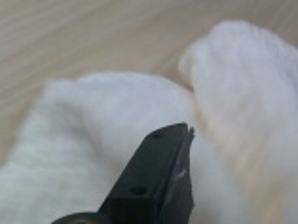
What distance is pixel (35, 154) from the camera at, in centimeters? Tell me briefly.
The distance between the lens and pixel (35, 154) is 19.0 cm.
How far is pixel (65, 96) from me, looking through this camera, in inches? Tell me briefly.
Measured from the camera, pixel (65, 96) is 8.0 in away.
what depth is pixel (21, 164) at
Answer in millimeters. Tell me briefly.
Measured from the camera, pixel (21, 164) is 187 mm away.
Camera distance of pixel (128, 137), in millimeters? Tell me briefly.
Looking through the camera, pixel (128, 137) is about 175 mm away.
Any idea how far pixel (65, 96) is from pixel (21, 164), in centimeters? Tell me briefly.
The straight-line distance between pixel (65, 96) and pixel (21, 164) is 3.7 cm.
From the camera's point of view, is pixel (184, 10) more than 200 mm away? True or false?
True.
